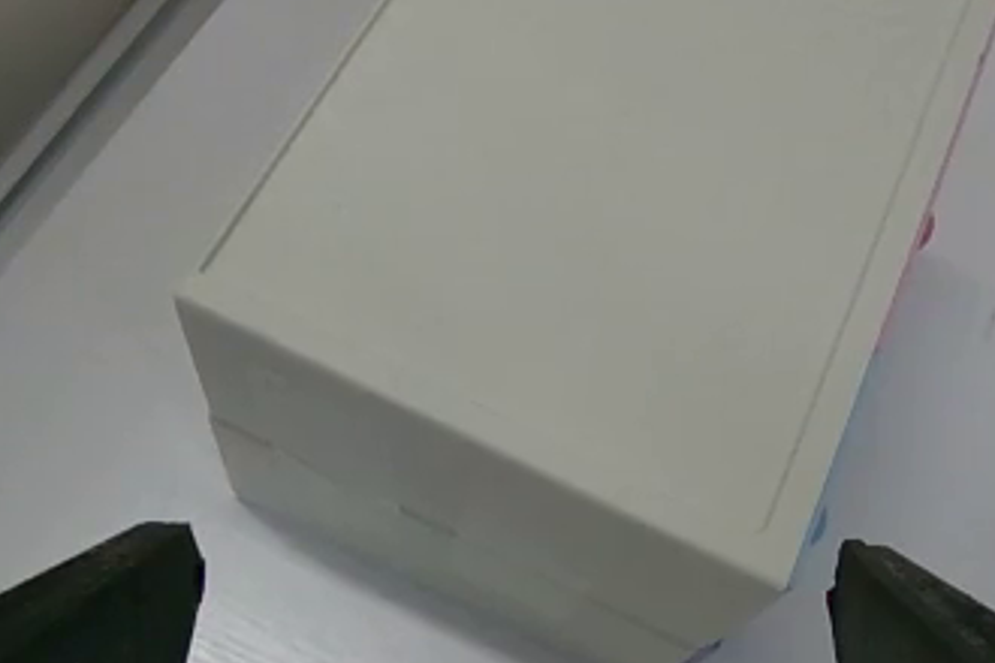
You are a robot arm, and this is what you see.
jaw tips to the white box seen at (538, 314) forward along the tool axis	14 centimetres
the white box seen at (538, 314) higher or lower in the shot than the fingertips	higher
